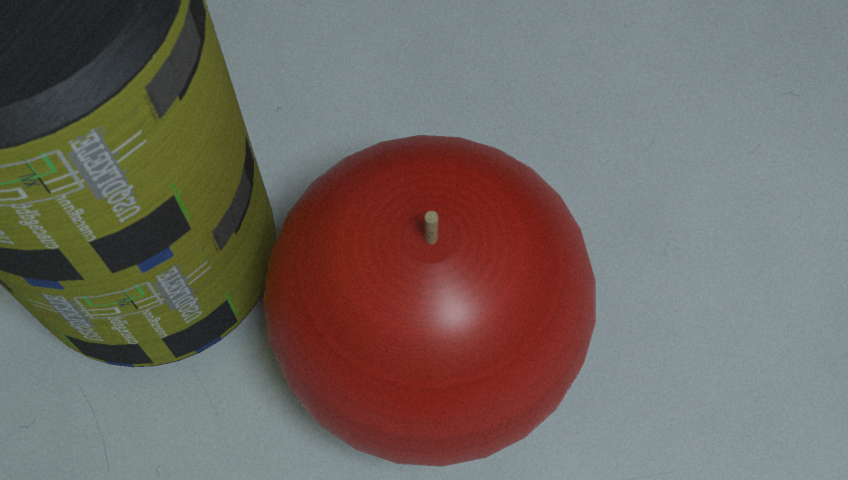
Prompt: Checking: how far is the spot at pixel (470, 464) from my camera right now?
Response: 25.5 centimeters

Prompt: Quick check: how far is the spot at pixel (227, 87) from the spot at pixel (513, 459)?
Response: 11.5 centimeters

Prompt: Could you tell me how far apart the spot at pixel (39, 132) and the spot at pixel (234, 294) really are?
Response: 9.8 centimeters

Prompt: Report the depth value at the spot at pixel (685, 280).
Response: 27.4 centimeters

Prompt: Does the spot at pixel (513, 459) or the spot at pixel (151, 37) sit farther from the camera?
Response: the spot at pixel (513, 459)

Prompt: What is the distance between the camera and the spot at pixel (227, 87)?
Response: 20.6 centimeters

